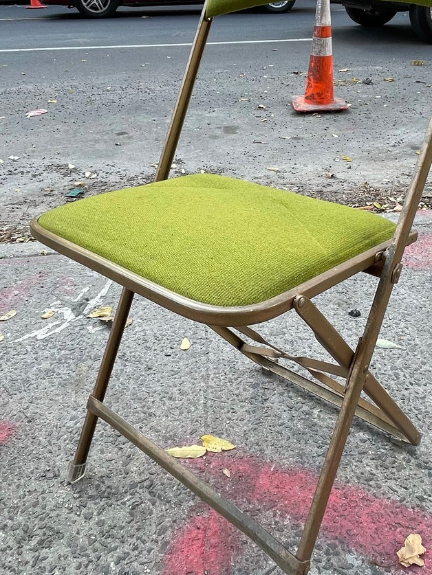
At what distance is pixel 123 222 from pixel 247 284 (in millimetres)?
366

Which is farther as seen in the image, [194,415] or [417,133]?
[417,133]

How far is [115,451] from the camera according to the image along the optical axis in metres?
1.70

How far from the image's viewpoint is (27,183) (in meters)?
3.40

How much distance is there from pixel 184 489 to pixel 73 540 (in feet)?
0.90

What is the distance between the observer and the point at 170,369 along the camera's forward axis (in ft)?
6.41

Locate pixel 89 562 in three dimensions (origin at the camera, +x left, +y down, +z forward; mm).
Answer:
(262, 575, 1395)

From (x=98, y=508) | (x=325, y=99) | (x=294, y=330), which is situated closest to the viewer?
(x=98, y=508)

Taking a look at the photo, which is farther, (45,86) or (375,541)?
(45,86)

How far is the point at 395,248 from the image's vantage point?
1114 mm

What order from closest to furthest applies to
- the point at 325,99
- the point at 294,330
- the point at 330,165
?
the point at 294,330
the point at 330,165
the point at 325,99

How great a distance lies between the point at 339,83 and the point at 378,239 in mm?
4286

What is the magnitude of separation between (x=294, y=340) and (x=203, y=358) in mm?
305

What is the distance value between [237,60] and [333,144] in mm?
2846

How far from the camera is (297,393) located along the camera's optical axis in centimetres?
185

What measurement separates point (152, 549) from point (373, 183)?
2.29 m

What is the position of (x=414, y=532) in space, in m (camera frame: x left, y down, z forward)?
(-0.44, 0.53, 1.39)

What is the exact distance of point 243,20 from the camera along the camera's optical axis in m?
9.28

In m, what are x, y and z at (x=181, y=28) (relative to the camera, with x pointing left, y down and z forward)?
(0.45, -3.59, 8.31)

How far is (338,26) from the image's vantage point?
7.77 meters

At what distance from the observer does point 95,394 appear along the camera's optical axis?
156 centimetres

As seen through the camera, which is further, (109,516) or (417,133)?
(417,133)

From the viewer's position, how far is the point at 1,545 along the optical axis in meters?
1.45
